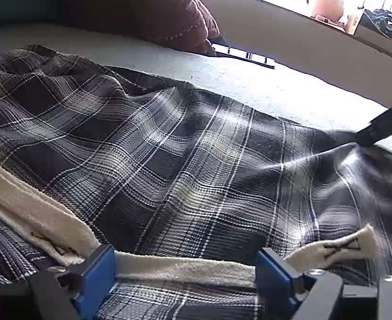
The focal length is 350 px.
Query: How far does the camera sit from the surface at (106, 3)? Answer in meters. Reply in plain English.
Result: About 0.61 m.
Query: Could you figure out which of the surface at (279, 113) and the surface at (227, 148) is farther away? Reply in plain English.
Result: That would be the surface at (279, 113).
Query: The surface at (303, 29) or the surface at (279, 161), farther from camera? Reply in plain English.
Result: It would be the surface at (303, 29).
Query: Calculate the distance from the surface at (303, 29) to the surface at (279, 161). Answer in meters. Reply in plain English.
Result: roughly 1.26 m
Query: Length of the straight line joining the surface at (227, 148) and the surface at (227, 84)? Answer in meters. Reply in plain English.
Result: I get 0.26 m.
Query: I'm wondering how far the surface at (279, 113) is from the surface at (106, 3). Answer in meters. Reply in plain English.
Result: 0.41 m
